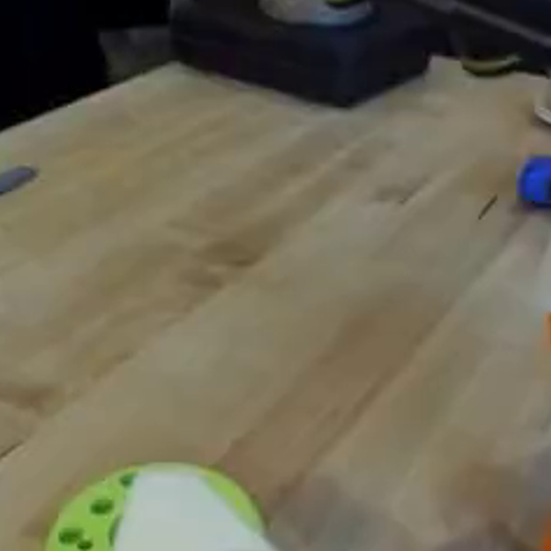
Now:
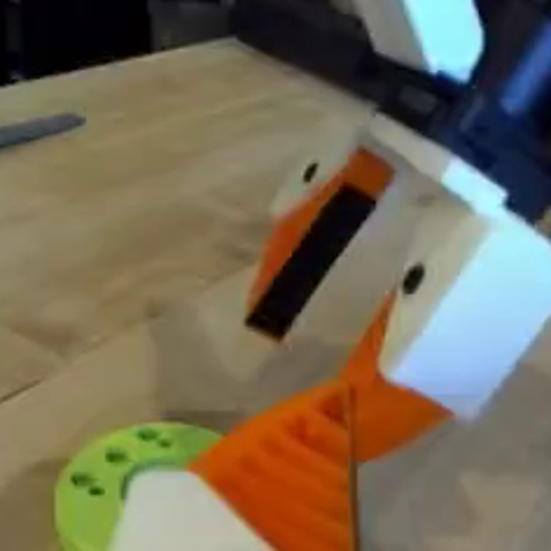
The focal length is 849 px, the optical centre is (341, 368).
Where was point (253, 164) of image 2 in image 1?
[209, 188]
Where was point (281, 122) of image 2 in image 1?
[233, 140]
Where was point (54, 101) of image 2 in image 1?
[6, 157]
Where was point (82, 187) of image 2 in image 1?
[43, 240]
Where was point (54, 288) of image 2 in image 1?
[25, 346]
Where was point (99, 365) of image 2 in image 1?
[77, 416]
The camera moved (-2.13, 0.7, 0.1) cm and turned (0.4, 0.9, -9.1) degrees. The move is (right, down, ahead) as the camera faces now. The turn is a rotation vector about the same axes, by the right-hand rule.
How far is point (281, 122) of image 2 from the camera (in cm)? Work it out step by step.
Same point in image 1: (233, 140)
Lens distortion: small
Corrected for the turn = (233, 140) rotated by (-0.4, -0.9, 9.1) degrees = (257, 131)
Parallax in x = 257 - 281 = -24 px
Pixels from centre = 257 - 341 = -84 px
Depth = (focal length · move right - pixels from centre · move ahead) / parallax = (849 · (-2.13) - (-84) · 0.1) / (-24) = (-1808.37 - (-8.4)) / (-24) = -1799.97 / (-24) = 75.0 cm
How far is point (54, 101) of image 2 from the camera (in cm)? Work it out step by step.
Same point in image 1: (6, 157)
Lens distortion: small
Corrected for the turn = (6, 157) rotated by (-0.4, -0.9, 9.1) degrees = (29, 110)
Parallax in x = 29 - 54 = -25 px
Pixels from centre = 29 - 341 = -312 px
Depth = (focal length · move right - pixels from centre · move ahead) / parallax = (849 · (-2.13) - (-312) · 0.1) / (-25) = (-1808.37 - (-31.2)) / (-25) = -1777.17 / (-25) = 71.1 cm
